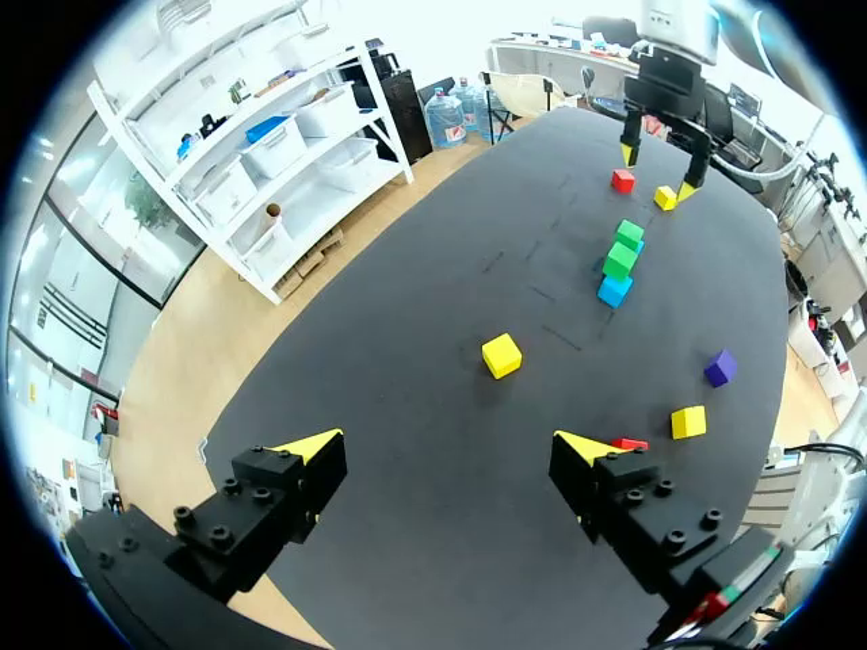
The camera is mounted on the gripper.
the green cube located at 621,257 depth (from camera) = 264 mm
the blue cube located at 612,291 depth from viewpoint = 286 mm
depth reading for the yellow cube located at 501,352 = 277 mm
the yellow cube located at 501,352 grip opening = 36 mm
